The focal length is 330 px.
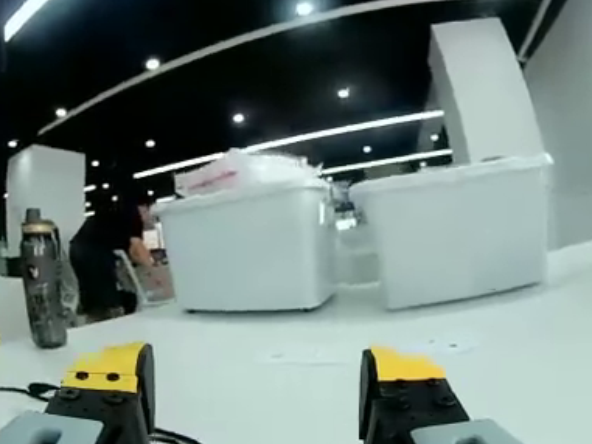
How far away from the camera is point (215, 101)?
418.0cm

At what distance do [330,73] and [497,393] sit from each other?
4137 mm

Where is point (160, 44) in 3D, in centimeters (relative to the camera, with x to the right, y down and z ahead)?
(-136.9, -181.9, 280.7)

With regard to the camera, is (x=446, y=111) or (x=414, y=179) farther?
(x=446, y=111)

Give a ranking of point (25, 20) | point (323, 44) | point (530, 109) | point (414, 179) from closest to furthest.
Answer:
point (414, 179) < point (25, 20) < point (530, 109) < point (323, 44)

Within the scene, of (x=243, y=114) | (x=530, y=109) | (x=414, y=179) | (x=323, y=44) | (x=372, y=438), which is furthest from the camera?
(x=243, y=114)

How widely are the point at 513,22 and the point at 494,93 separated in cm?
140.2

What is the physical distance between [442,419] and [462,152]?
116.89 inches

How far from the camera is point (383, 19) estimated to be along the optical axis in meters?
2.839

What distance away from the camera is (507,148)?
226.3 cm

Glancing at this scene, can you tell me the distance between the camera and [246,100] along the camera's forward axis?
4.242 metres

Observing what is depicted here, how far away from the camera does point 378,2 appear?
7.413ft

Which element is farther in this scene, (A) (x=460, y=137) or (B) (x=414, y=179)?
(A) (x=460, y=137)

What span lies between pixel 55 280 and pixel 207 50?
2986mm

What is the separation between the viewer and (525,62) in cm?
316.3

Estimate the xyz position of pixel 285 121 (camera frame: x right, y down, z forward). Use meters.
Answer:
(-0.157, -1.569, 4.989)

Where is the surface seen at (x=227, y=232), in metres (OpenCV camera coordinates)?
(-0.149, 0.023, 0.712)

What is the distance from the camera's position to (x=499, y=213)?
51.4cm

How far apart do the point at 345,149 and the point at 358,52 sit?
2.288m

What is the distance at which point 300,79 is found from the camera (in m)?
3.913

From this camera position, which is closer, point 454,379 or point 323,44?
point 454,379

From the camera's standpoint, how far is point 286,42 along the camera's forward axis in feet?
10.390

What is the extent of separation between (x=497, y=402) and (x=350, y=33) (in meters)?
3.606
